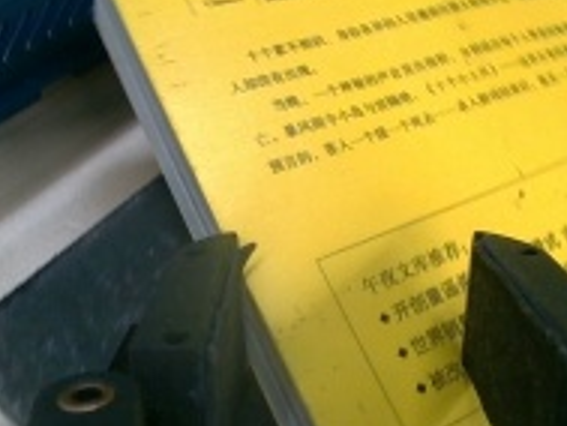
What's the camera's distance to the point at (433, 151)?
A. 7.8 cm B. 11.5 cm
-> B.
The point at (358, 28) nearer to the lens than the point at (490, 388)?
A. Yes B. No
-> B.
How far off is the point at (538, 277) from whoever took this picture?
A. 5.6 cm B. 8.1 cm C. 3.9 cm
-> B.
